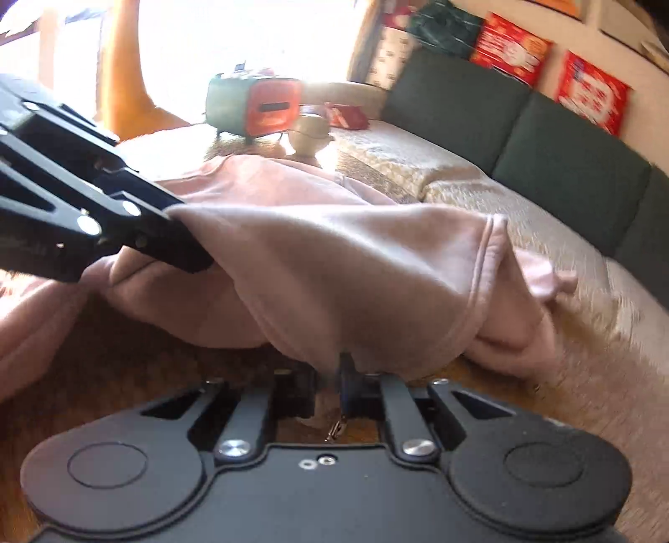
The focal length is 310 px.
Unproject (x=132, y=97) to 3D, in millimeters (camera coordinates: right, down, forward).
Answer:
(-556, -540, 627)

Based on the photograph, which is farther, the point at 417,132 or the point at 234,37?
the point at 417,132

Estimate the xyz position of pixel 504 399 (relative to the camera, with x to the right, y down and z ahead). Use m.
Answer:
(0.160, 0.102, 0.237)

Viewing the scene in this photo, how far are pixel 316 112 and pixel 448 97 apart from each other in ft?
2.137

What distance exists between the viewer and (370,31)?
1.113 meters

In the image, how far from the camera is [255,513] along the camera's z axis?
0.041 metres

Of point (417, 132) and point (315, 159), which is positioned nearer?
point (315, 159)

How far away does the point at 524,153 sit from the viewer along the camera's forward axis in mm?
1000

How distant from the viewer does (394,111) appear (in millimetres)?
1331

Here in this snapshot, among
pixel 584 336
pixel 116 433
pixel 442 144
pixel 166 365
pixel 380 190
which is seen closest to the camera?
pixel 116 433

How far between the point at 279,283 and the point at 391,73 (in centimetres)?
158.7

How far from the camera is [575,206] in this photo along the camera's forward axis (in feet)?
2.976

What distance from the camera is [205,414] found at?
0.223ft

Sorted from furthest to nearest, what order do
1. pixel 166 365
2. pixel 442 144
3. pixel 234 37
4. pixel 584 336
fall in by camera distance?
1. pixel 442 144
2. pixel 234 37
3. pixel 584 336
4. pixel 166 365

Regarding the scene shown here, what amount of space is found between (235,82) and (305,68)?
92.7cm

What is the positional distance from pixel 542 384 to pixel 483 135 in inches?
48.05

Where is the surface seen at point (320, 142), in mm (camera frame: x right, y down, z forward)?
(-14, -282, 559)

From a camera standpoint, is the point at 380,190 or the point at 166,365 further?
the point at 380,190

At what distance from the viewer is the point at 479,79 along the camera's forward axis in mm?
1041

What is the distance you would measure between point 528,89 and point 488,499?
4.931ft

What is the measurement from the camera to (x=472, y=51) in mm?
1040

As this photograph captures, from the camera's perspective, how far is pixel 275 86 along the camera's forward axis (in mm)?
530

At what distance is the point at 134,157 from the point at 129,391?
1.614ft
